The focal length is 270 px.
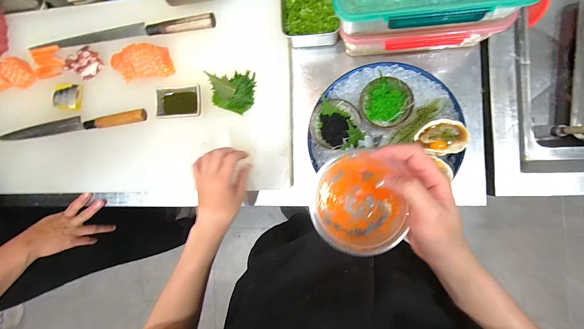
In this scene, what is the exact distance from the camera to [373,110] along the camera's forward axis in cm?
42.5

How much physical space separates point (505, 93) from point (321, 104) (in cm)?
31.5

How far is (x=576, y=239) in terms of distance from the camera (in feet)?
3.65

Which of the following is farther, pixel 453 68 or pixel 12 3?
pixel 12 3

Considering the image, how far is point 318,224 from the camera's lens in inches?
11.34

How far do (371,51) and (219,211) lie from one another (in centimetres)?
38.6

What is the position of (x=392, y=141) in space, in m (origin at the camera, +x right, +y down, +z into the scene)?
(0.154, -0.036, 0.422)

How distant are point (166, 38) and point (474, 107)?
585 millimetres

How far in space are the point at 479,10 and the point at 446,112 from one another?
145 mm

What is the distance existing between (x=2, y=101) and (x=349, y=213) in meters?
0.78

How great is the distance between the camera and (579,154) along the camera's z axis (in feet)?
1.50

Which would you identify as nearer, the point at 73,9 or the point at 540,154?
the point at 540,154

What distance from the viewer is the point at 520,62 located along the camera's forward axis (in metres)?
0.47

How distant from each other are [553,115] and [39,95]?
1236mm

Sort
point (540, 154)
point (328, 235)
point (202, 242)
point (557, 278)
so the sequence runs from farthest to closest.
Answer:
point (557, 278), point (540, 154), point (202, 242), point (328, 235)

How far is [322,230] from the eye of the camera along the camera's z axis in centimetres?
28.6

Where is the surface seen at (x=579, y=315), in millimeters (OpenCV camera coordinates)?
(1179, 618, 1123)

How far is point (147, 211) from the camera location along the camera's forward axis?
94.4cm

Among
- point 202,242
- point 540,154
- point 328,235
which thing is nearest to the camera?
point 328,235

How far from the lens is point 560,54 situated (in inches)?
28.29

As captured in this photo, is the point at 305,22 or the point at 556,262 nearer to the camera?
the point at 305,22

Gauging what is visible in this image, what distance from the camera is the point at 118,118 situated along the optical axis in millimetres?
533

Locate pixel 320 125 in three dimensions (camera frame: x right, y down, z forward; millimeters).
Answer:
(46, -64, 448)
